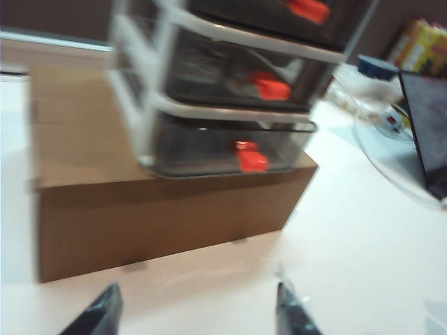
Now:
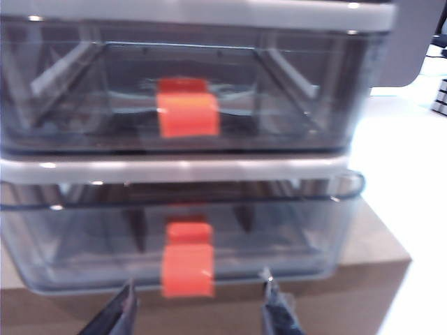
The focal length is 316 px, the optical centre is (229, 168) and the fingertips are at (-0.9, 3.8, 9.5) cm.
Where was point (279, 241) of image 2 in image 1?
[268, 156]
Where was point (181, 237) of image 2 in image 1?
[244, 148]
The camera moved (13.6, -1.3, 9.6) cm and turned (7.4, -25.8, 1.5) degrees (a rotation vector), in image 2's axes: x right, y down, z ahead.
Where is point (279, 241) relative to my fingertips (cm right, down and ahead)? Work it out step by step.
In image 1: (268, 156)
Lens distortion: small
Corrected for the turn = (268, 156) rotated by (-7.4, 25.8, -1.5) degrees = (434, 196)
Shift in x = 434 - 279 = 155 px
Pixels from centre = 434 - 229 = 205 px
Depth = (focal length × move right - pixels from centre × move ahead) / shift = (316 × 13.6 - 205 × 9.6) / 155 = (4297.6 - 1968) / 155 = 2329.6 / 155 = 15.0 cm
Right of the camera = (x - centre x) × depth / focal length = (279 - 229) × 15.0 / 316 = 2.4 cm
Down from the camera = (y - centre y) × depth / focal length = (241 - 168) × 15.0 / 316 = 3.5 cm
Offset = (right, down, depth) - fingertips = (2.4, 3.5, 15.0) - (-0.9, 3.8, 9.5) = (3.3, -0.3, 5.5) cm
Is that point where the fingertips would close? no
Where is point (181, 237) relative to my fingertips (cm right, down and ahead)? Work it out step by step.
In image 1: (244, 148)
Lens distortion: small
Corrected for the turn = (244, 148) rotated by (-7.4, 25.8, -1.5) degrees = (401, 187)
Shift in x = 401 - 181 = 220 px
Pixels from centre = 401 - 229 = 172 px
Depth = (focal length × move right - pixels from centre × move ahead) / shift = (316 × 13.6 - 172 × 9.6) / 220 = (4297.6 - 1651.2) / 220 = 2646.4 / 220 = 12.0 cm
Right of the camera = (x - centre x) × depth / focal length = (181 - 229) × 12.0 / 316 = -1.8 cm
Down from the camera = (y - centre y) × depth / focal length = (237 - 168) × 12.0 / 316 = 2.6 cm
Offset = (right, down, depth) - fingertips = (-1.8, 2.6, 12.0) - (-0.9, 3.8, 9.5) = (-0.9, -1.2, 2.5) cm
Is that point where the fingertips would close? no
